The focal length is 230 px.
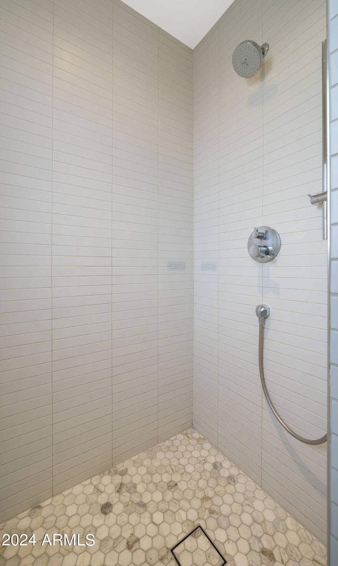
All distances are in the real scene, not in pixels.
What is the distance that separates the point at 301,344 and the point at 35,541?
1402 millimetres

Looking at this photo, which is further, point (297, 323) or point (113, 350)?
point (113, 350)

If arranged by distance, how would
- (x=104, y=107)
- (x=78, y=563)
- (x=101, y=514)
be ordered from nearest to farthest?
(x=78, y=563) < (x=101, y=514) < (x=104, y=107)

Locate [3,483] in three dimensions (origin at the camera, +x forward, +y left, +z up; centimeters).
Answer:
(103, 75, -91)

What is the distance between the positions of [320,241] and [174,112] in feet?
4.19

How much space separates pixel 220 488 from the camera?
1.18 m

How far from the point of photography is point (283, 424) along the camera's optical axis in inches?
40.0

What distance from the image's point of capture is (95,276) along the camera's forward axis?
1.25 metres

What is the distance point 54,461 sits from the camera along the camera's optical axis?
1148 mm

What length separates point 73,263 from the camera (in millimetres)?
1186

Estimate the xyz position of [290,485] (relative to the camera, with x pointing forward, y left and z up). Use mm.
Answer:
(1037, -555, -924)

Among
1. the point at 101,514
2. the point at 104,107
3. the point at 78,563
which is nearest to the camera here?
the point at 78,563

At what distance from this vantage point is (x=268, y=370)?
1131 mm

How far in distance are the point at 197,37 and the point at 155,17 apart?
1.00 feet

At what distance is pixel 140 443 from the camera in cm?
142

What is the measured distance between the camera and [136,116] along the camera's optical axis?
136 centimetres

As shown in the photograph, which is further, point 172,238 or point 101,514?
point 172,238

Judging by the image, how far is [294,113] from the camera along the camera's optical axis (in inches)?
39.0

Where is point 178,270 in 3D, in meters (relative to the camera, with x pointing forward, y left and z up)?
(1.57, -0.07, 0.09)

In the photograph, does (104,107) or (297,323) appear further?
(104,107)

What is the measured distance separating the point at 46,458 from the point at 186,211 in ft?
5.31

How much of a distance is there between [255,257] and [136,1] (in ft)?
5.17

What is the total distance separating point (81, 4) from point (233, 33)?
82cm
